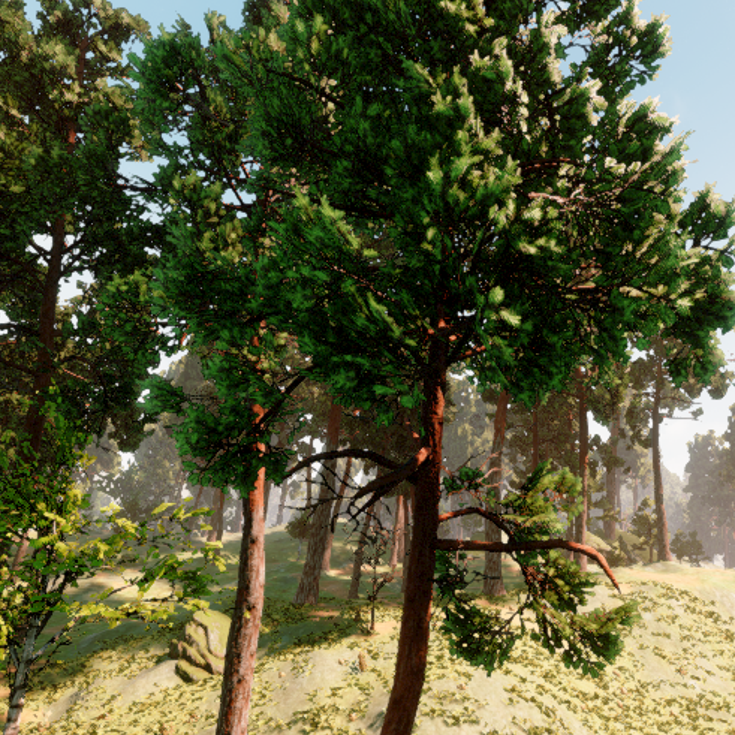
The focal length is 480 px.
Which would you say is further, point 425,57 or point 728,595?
point 728,595

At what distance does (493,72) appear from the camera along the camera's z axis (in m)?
5.55

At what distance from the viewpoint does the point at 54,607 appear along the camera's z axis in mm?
13619

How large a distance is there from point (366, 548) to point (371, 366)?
63265 millimetres

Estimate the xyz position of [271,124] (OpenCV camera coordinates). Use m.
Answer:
(-1.26, -3.28, 6.98)

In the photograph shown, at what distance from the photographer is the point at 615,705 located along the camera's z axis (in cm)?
1977

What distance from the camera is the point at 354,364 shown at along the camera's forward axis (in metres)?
4.46

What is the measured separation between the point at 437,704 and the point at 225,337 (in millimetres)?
17675

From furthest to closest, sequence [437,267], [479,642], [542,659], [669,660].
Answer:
[669,660] > [542,659] > [479,642] > [437,267]

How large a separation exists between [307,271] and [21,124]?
1037 inches

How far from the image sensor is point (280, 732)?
55.5ft

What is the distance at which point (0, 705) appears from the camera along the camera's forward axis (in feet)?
78.5

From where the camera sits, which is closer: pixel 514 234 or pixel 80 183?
pixel 514 234

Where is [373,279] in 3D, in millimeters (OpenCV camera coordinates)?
(107, -1091, 6162)

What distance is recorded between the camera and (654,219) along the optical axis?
4.42 metres

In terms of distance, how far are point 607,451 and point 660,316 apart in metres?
52.0

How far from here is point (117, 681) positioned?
23.6 m

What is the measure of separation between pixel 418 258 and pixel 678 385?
4489 mm

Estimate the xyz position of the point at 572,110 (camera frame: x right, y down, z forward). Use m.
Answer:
(2.66, -3.29, 6.19)

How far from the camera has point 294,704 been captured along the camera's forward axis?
60.2 ft

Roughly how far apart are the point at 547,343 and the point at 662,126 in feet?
9.46

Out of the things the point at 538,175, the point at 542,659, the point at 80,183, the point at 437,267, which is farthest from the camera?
the point at 542,659
